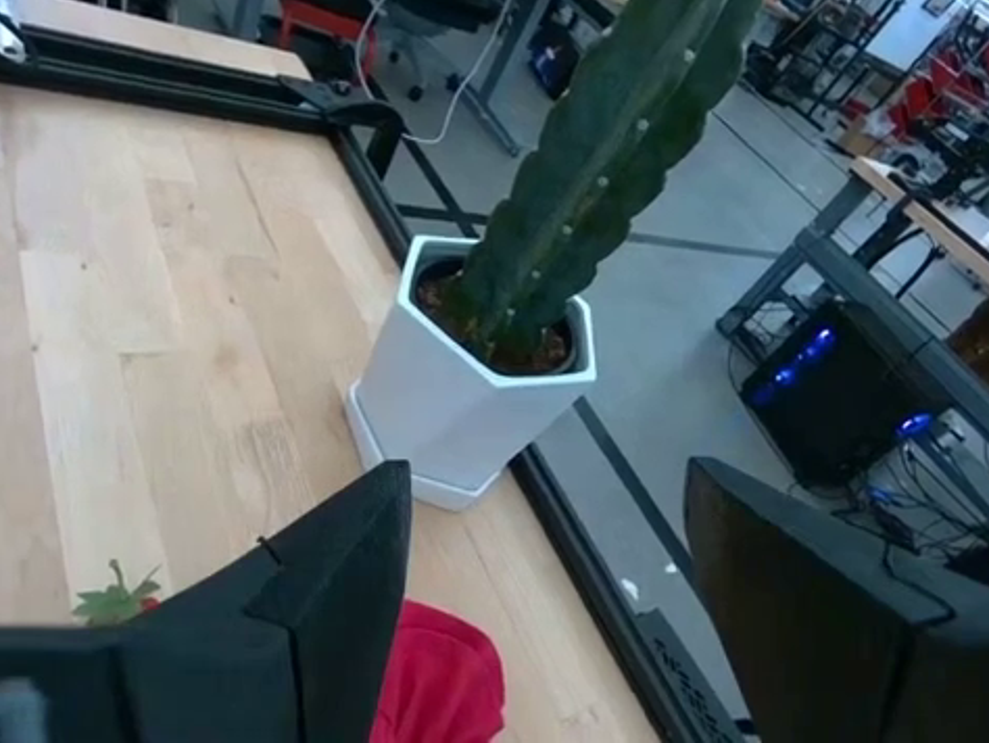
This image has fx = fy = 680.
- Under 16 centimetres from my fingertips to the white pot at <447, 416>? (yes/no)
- No
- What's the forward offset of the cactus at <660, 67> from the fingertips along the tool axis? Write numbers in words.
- Twenty-four centimetres
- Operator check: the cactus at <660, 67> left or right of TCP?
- Right
